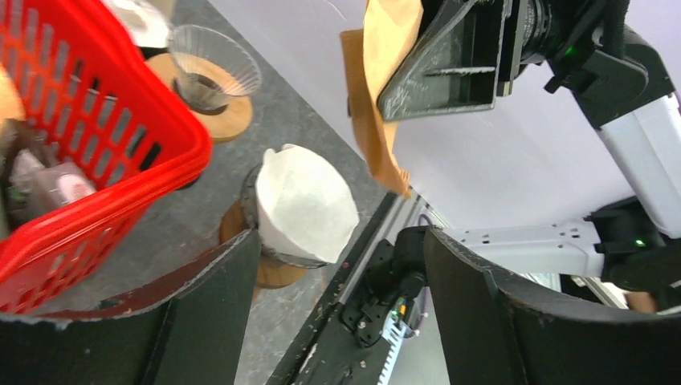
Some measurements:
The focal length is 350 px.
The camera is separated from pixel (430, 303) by 0.652 meters.
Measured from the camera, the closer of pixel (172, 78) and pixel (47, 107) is pixel (47, 107).
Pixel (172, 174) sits 0.208 meters from the camera.
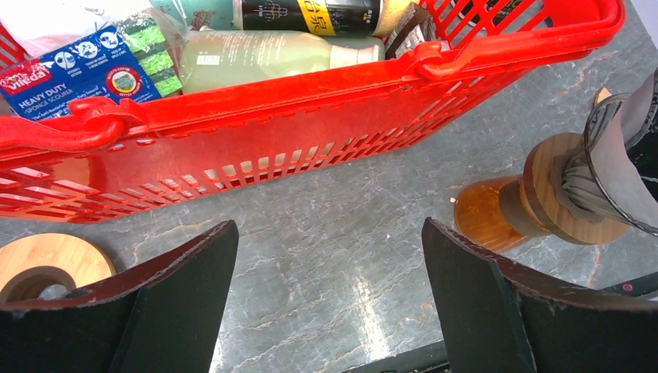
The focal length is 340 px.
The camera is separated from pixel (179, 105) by 0.143 meters.
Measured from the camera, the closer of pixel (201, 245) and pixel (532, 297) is pixel (532, 297).
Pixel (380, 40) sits 0.387 meters from the camera.
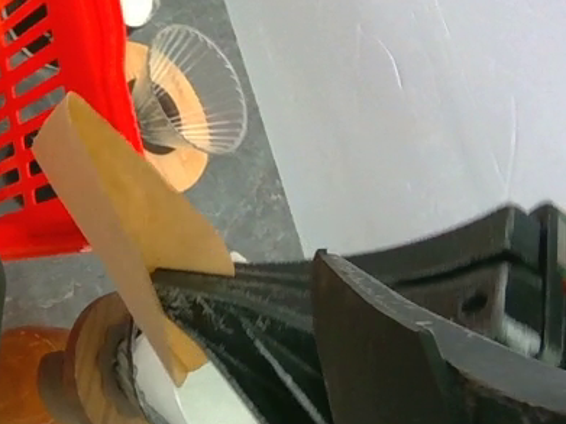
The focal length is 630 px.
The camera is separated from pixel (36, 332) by 0.440 meters.
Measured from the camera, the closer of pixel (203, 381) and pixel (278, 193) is pixel (203, 381).
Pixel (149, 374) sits 0.311 meters from the camera.
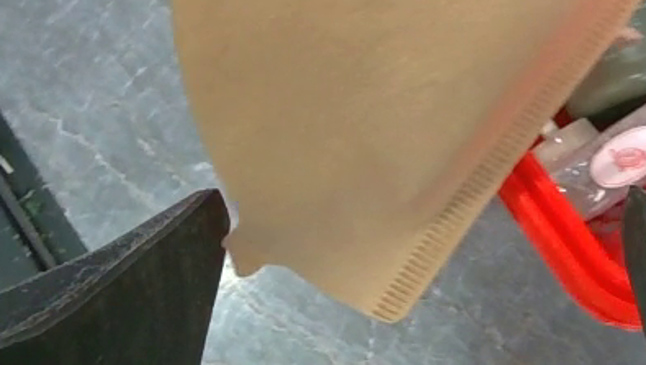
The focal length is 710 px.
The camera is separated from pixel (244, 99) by 0.123 meters.
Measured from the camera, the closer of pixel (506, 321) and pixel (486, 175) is pixel (486, 175).
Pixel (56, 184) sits 0.476 meters from the camera.
